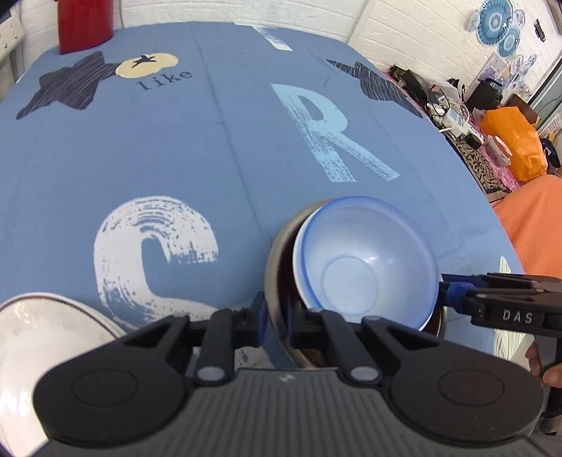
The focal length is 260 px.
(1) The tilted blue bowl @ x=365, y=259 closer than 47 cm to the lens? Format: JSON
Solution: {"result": true}
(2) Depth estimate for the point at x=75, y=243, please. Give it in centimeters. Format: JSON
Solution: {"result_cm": 16.1}
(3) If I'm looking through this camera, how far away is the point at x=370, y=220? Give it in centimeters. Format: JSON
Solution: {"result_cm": 18.8}
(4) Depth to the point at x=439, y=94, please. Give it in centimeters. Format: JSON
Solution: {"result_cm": 77.5}
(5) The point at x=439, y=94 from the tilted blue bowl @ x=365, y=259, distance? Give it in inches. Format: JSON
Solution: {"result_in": 37.3}
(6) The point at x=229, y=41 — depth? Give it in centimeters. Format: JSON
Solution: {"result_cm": 42.3}
